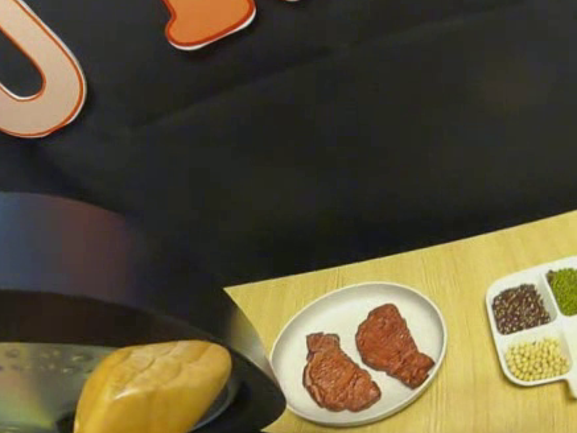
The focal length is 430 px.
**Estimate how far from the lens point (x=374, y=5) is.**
441 millimeters

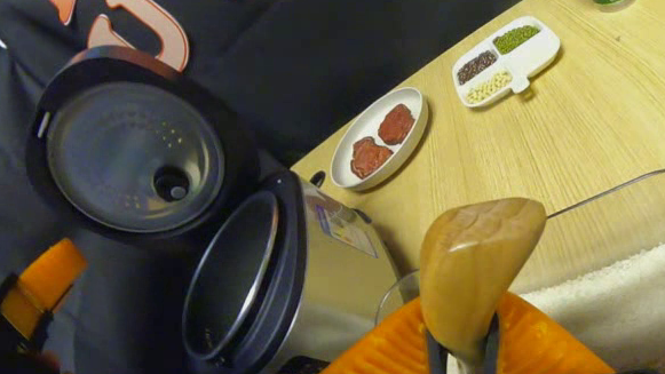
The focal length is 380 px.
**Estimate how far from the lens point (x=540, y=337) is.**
96 millimeters

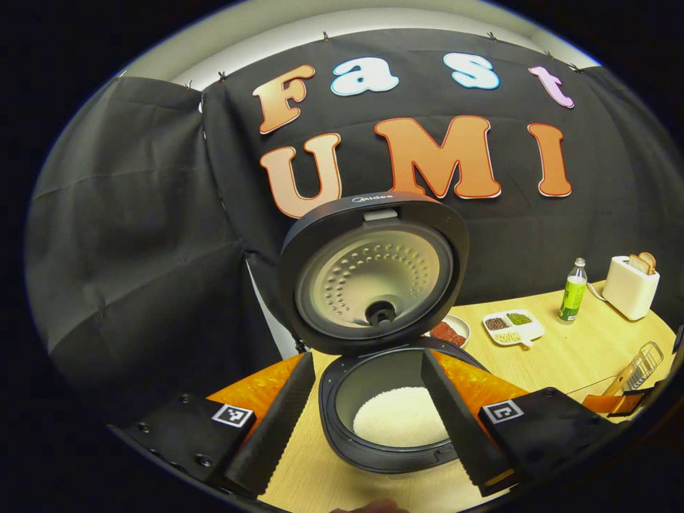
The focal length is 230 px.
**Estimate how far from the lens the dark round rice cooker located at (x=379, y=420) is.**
249 millimeters

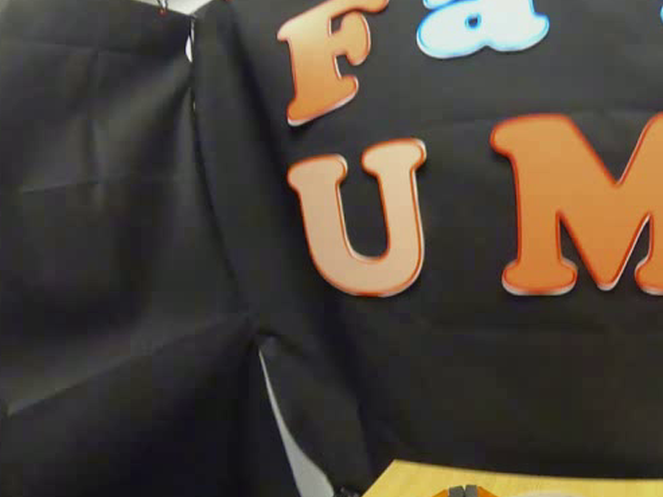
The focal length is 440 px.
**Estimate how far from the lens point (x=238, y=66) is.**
1003 millimeters

